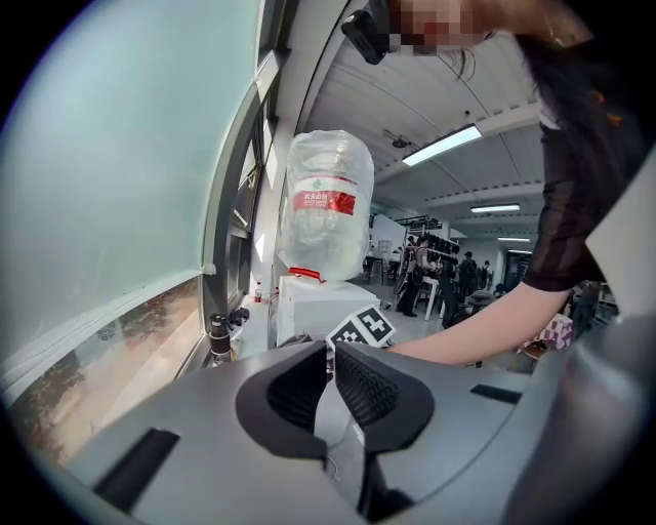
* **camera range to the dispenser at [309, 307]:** 368 mm.
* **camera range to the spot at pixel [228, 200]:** 671 mm.
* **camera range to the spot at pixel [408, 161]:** 1918 mm.
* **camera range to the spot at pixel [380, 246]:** 4107 mm.
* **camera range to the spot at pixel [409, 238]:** 3564 mm.
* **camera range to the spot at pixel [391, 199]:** 3734 mm.
